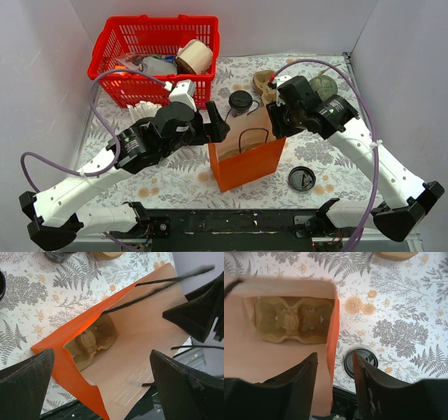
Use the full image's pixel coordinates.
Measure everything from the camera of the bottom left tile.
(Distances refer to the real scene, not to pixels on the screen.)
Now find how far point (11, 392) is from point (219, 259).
approximately 0.745 metres

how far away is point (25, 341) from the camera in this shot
approximately 0.373 metres

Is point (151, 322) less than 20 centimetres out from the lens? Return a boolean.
false

